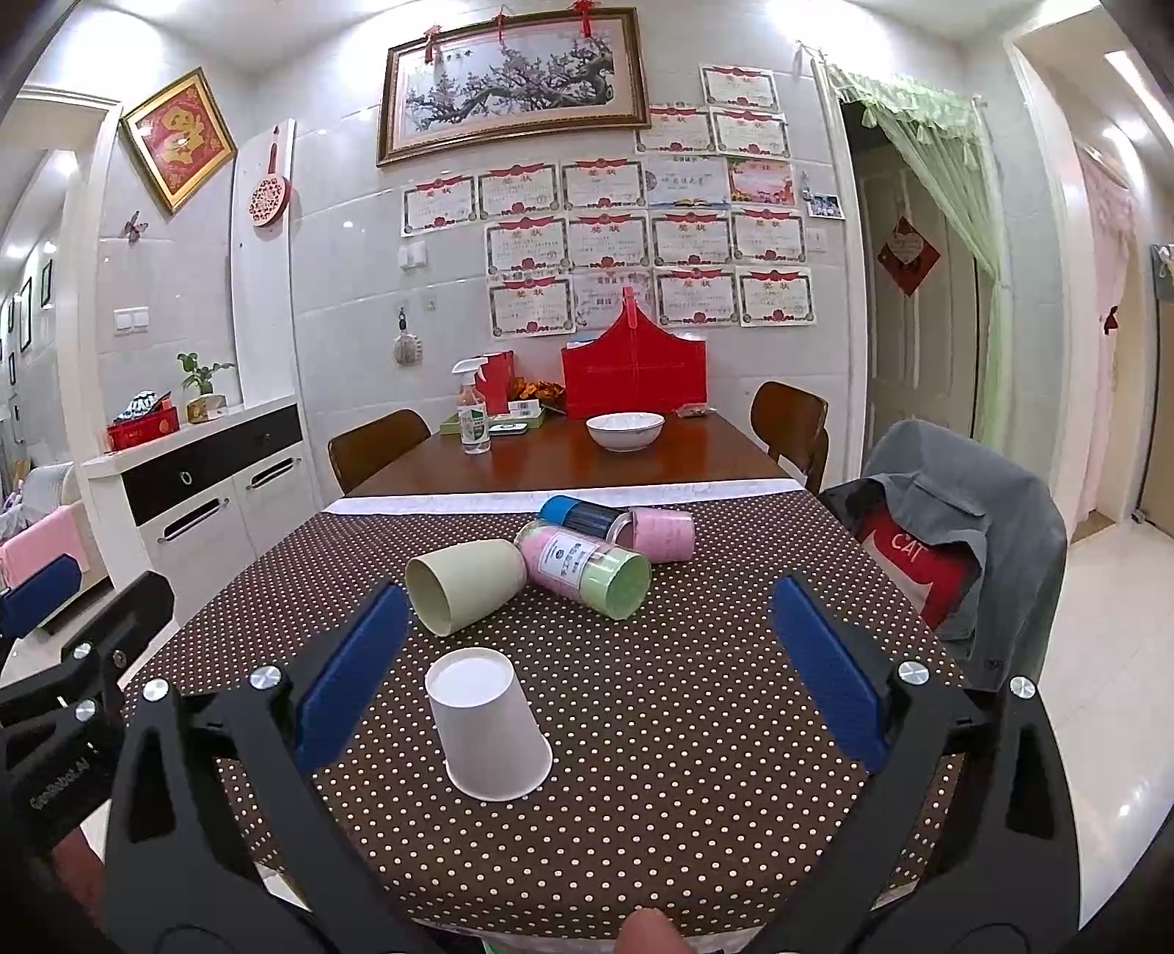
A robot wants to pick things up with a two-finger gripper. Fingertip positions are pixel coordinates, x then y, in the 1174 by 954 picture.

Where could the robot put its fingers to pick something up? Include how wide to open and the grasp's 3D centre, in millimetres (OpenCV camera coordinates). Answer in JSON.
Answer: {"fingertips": [[421, 729], [544, 698]], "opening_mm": 78, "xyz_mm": [-63, 155, 231]}

